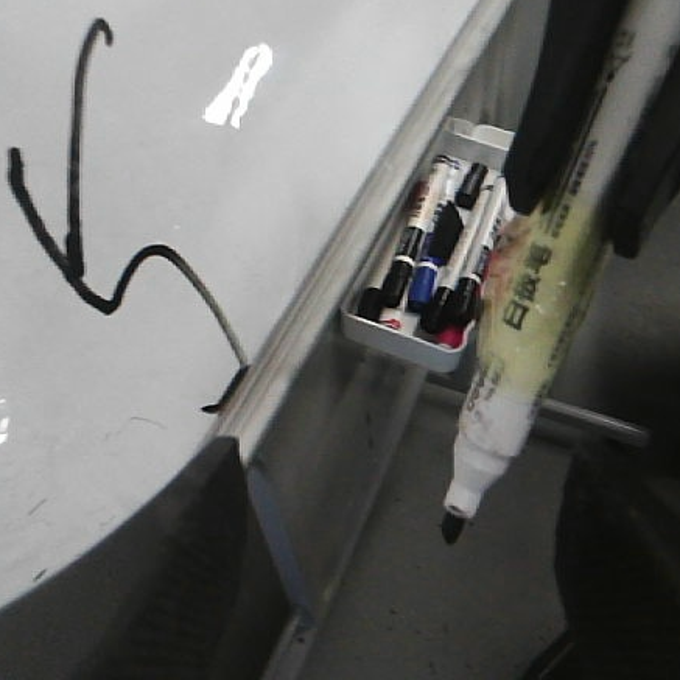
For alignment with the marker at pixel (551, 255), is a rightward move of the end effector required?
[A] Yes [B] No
[A] Yes
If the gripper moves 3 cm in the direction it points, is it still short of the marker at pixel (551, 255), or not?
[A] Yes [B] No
[A] Yes
